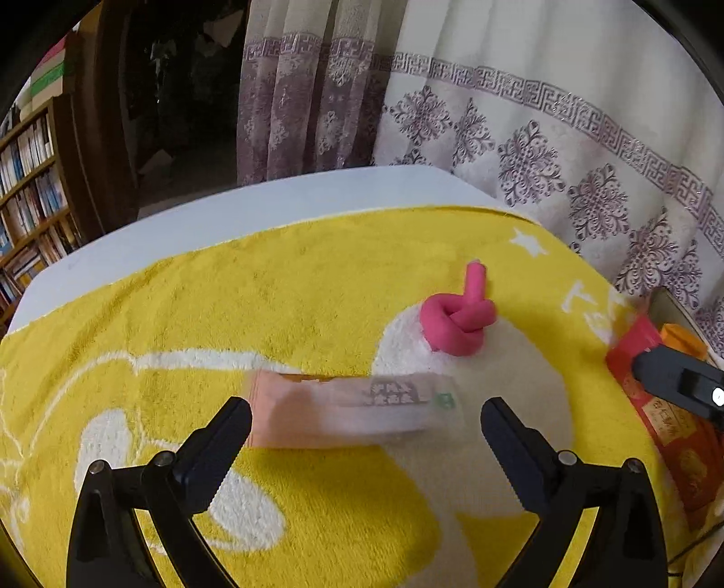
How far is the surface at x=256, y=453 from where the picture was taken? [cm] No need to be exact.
Estimated at 12cm.
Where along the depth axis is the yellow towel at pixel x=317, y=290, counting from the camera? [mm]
The depth is 200mm.
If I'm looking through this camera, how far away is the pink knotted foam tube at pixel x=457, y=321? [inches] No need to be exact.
That's 6in.
